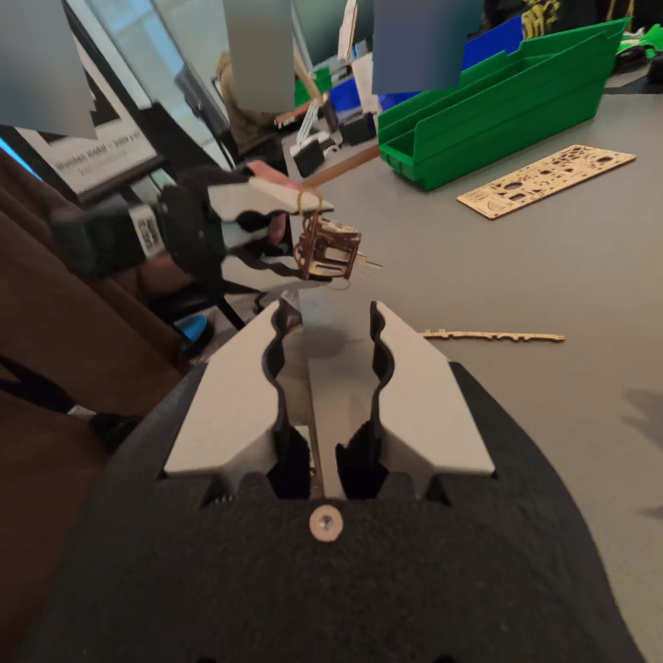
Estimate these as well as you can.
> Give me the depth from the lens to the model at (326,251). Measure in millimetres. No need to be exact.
199 mm
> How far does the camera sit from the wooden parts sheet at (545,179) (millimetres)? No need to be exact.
354 mm
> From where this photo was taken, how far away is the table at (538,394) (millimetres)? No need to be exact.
187 mm
